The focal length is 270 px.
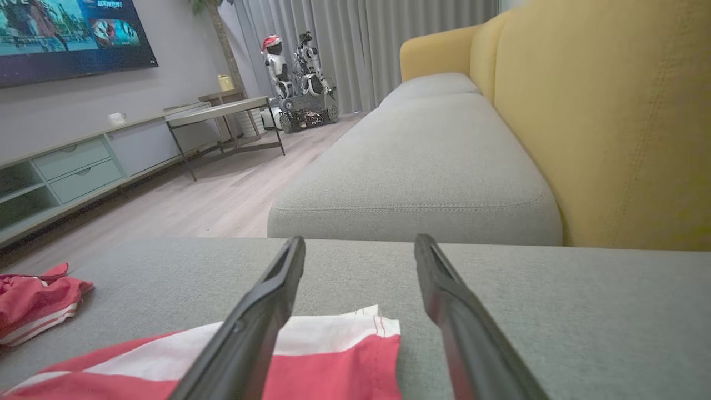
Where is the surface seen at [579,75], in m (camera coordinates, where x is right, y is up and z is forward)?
(0.345, 0.228, 0.408)

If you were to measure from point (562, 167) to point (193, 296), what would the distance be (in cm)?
58.3

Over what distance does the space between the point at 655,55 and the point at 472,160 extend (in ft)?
0.934

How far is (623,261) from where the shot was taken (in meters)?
0.236

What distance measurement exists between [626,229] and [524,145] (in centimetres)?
39.2

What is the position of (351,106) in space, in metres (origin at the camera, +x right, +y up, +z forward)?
(-0.063, 1.526, 3.605)

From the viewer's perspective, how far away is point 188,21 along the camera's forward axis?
8.922 feet

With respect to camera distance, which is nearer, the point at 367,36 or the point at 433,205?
the point at 433,205

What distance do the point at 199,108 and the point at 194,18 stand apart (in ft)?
3.763

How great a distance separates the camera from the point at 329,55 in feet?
11.024

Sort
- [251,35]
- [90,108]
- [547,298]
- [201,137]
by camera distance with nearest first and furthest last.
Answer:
[547,298] → [90,108] → [201,137] → [251,35]

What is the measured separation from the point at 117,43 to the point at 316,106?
1827mm

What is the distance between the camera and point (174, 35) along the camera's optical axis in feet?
8.413

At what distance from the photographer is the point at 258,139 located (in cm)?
310.6

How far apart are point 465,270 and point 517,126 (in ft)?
2.245

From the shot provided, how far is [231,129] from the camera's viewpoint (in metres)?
2.860

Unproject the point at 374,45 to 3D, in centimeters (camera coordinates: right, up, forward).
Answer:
(21.2, 207.9, 318.5)

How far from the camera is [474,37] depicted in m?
2.090

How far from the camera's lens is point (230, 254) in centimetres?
36.3

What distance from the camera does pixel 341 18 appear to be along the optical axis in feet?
10.262

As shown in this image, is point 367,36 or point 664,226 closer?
point 664,226

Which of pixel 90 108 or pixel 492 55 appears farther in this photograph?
pixel 90 108

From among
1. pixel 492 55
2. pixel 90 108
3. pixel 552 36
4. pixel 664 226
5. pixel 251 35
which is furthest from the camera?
pixel 251 35
